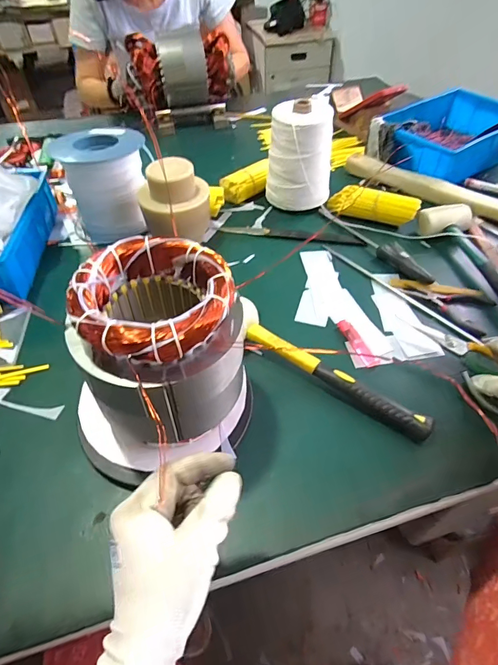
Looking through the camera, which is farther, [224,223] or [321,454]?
[224,223]

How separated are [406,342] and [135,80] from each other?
0.867 metres

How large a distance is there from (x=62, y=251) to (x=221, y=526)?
586 millimetres

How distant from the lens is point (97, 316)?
30.7cm

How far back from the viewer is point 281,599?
38.74 inches

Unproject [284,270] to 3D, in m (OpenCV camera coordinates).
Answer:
(0.056, -0.099, 0.631)

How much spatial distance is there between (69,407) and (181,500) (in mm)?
251

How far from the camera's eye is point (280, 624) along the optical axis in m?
0.954

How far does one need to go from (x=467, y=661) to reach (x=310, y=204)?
2.235 feet

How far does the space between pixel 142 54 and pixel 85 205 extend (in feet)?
1.646

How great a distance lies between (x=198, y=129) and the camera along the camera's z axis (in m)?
1.020

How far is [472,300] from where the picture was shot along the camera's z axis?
0.581m

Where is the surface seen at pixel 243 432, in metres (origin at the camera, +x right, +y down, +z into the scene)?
(-0.006, 0.111, 0.441)

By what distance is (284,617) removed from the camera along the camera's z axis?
0.963 metres

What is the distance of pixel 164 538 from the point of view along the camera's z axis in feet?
0.812

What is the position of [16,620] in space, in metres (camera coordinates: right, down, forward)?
(-0.196, 0.243, 0.334)

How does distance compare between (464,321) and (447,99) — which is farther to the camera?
(447,99)

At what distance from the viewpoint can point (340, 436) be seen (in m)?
0.448

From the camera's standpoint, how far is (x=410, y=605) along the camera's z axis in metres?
0.974

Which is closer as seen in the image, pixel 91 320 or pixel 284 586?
pixel 91 320

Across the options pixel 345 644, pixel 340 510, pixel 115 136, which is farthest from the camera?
pixel 345 644

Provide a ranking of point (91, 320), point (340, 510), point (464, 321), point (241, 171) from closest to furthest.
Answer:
point (91, 320), point (340, 510), point (464, 321), point (241, 171)

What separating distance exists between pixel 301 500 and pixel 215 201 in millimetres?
514
